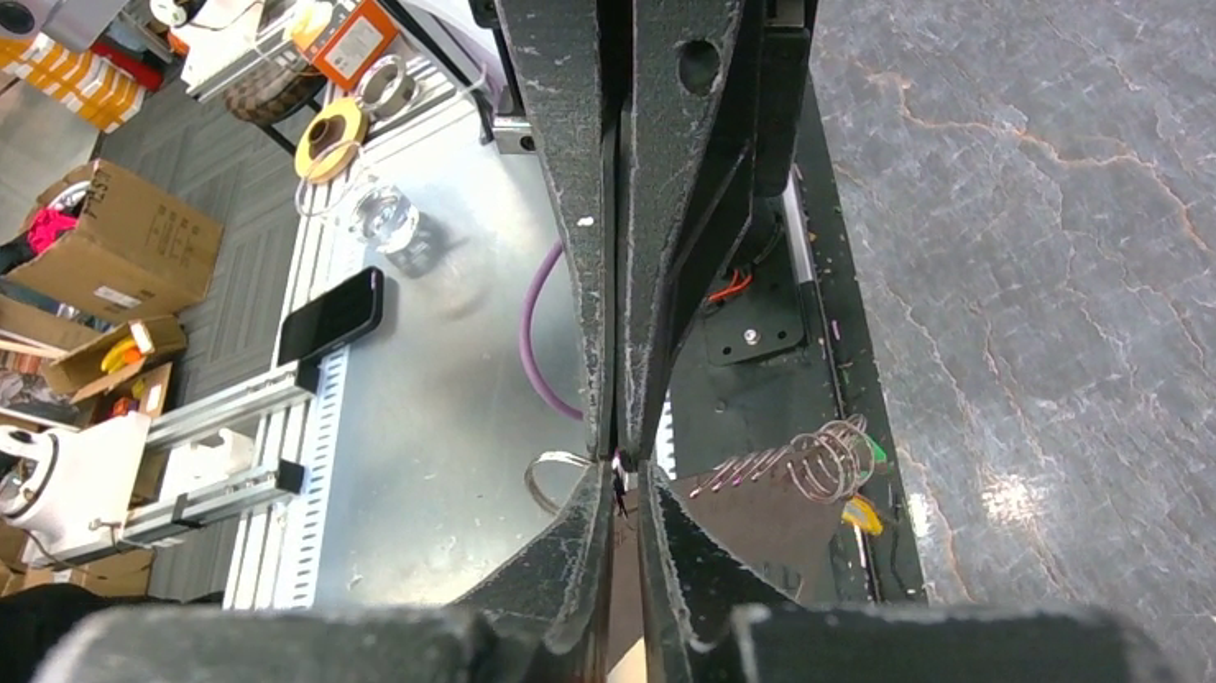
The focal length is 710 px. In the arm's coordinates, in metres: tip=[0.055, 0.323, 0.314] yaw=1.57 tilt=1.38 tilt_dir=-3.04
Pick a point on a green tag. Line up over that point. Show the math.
Green tag: pixel (876, 447)
Going straight down, the gripper lands at: (880, 646)
Gap right in the image ≈ 0.016 m
Gap up in the image ≈ 0.116 m
Image right, in the arm's axes = (cos(yaw), sin(yaw)) = (cos(1.57), sin(1.57)) = (0.001, 1.000)
Image up, in the arm's axes = (-sin(yaw), cos(yaw)) = (-1.000, 0.001)
Move = gap right × image right + gap up × image up = 0.016 × (0.001, 1.000) + 0.116 × (-1.000, 0.001) = (-0.116, 0.016) m
Goal = tip + move = (0.055, 0.323) + (-0.116, 0.016) = (-0.061, 0.339) m
Distance to move = √((-0.116)² + 0.016²) = 0.117 m
Lined up before moving (within 0.02 m)? 0.117 ≥ 0.02, so no
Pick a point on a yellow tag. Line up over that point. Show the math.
Yellow tag: pixel (860, 517)
Going straight down, the gripper lands at: (880, 646)
Gap right in the image ≈ 0.000 m
Gap up in the image ≈ 0.073 m
Image right, in the arm's axes = (cos(yaw), sin(yaw)) = (cos(1.57), sin(1.57)) = (0.001, 1.000)
Image up, in the arm's axes = (-sin(yaw), cos(yaw)) = (-1.000, 0.001)
Move = gap right × image right + gap up × image up = 0.000 × (0.001, 1.000) + 0.073 × (-1.000, 0.001) = (-0.073, 0.000) m
Goal = tip + move = (0.055, 0.323) + (-0.073, 0.000) = (-0.018, 0.323) m
Distance to move = √((-0.073)² + 0.000²) = 0.073 m
Lined up before moving (within 0.02 m)? 0.073 ≥ 0.02, so no
